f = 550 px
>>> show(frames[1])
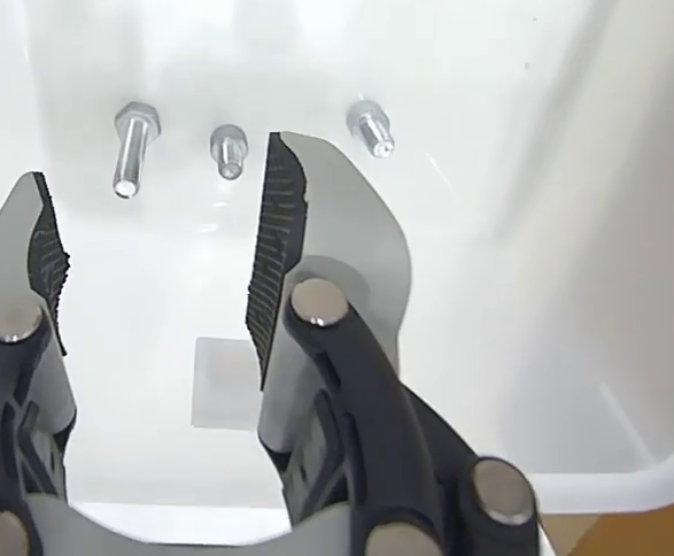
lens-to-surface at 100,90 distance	0.16m
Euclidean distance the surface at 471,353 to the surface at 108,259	0.17m
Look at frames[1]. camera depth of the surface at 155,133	0.17m
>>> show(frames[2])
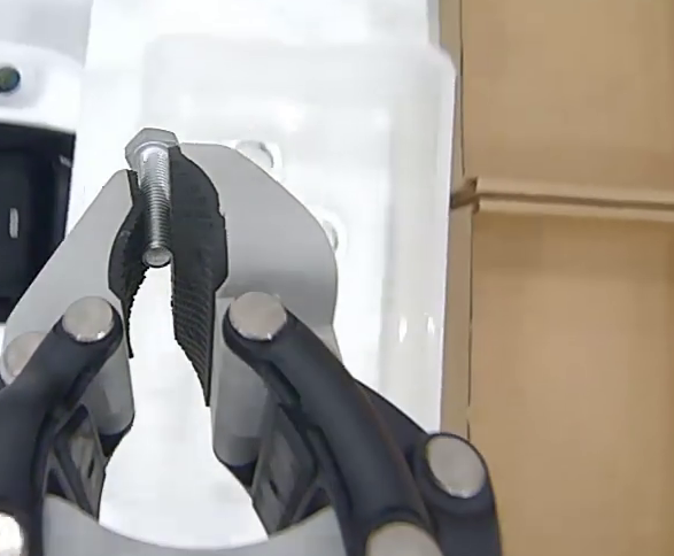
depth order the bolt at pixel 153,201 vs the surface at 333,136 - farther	the surface at 333,136
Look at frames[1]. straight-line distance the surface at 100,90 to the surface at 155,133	0.02m
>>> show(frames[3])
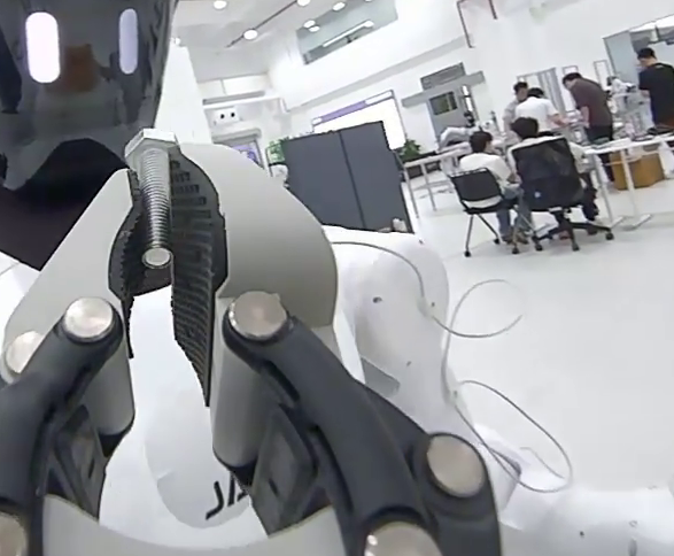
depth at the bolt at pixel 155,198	0.12m
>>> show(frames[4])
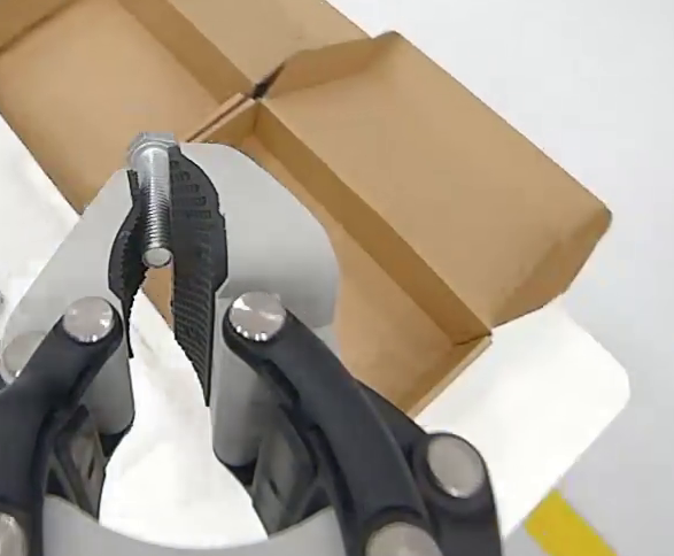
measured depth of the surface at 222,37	0.58m
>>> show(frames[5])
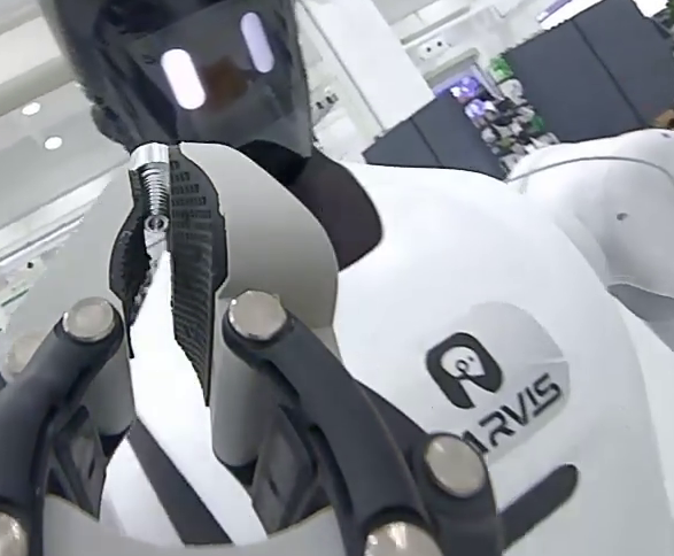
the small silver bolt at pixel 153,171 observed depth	0.12m
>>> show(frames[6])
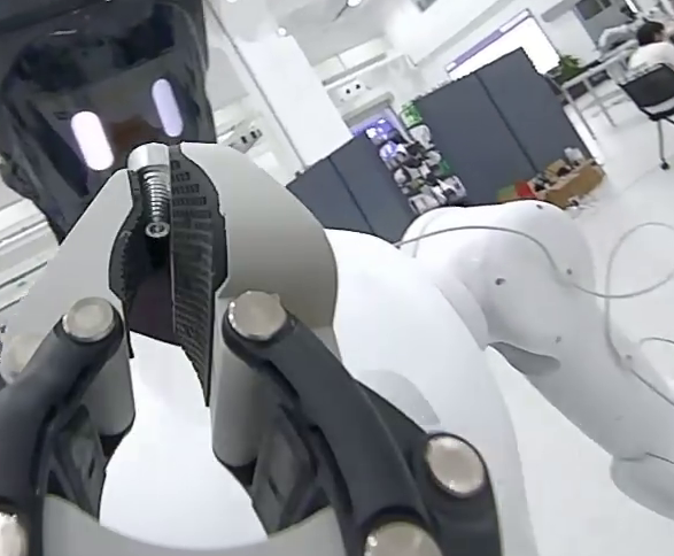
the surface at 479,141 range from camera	4.00m
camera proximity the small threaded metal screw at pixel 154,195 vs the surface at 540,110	the small threaded metal screw at pixel 154,195
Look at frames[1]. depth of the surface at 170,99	0.17m
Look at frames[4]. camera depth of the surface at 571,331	0.61m
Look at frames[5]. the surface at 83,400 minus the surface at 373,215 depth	-0.27m
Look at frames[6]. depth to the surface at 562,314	0.45m
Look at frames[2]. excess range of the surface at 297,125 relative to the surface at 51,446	0.36m
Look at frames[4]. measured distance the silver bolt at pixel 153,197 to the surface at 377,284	0.48m
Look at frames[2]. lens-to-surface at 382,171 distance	0.44m
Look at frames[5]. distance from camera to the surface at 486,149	3.79m
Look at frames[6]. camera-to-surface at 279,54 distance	4.83m
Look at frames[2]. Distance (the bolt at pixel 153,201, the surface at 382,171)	0.34m
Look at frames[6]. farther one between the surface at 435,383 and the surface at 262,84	the surface at 262,84
